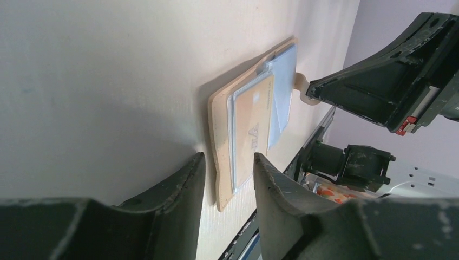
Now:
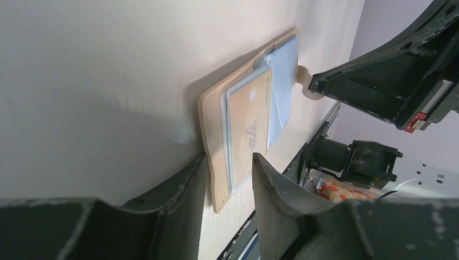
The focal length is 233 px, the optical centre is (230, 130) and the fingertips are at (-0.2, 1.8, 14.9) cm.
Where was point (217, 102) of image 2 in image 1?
[225, 103]
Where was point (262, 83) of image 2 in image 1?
[265, 87]
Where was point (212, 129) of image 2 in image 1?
[219, 129]
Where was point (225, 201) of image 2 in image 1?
[228, 200]
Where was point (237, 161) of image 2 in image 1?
[240, 161]
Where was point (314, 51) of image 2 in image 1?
[310, 58]
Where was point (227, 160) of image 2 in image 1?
[231, 159]
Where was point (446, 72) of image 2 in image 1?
[432, 79]
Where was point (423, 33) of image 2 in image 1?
[410, 44]
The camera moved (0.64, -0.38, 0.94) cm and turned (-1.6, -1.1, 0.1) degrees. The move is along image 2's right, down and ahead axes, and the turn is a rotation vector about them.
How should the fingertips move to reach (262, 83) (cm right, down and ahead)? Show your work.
Same point in image 1: (265, 87)
Lens distortion: small
Corrected for the turn = (265, 87) rotated by (1.6, 1.1, -0.1) degrees = (270, 80)
Disparity in x = 270 − 262 = 8 px, too small to triangulate
Depth ≈ 17.4 cm
Right of the camera = (x − centre x) × depth ÷ focal length = (262 − 230) × 17.4 ÷ 233 = 2.4 cm
Down from the camera = (y − centre y) × depth ÷ focal length = (83 − 130) × 17.4 ÷ 233 = -3.5 cm
From the fingertips = (right, down, depth) − fingertips = (2.4, -3.5, 17.4) − (-0.2, 1.8, 14.9) = (2.6, -5.3, 2.5) cm
Between the fingers? no
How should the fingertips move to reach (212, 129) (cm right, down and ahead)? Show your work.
Same point in image 1: (219, 129)
Lens distortion: small
Corrected for the turn = (219, 129) rotated by (1.6, 1.1, -0.1) degrees = (223, 123)
Disparity in x = 223 − 212 = 11 px
Pixels from centre = 223 − 230 = -7 px
Depth = (focal length × move right − pixels from centre × move ahead) ÷ disparity = (233 × 0.64 − (-7) × 0.94) ÷ 11 = (149.12 − (-6.58)) ÷ 11 = 155.7 ÷ 11 = 14.2 cm
Right of the camera = (x − centre x) × depth ÷ focal length = (212 − 230) × 14.2 ÷ 233 = -1.1 cm
Down from the camera = (y − centre y) × depth ÷ focal length = (129 − 130) × 14.2 ÷ 233 = -0.1 cm
From the fingertips = (right, down, depth) − fingertips = (-1.1, -0.1, 14.2) − (-0.2, 1.8, 14.9) = (-0.9, -1.9, -0.7) cm
Between the fingers? maybe
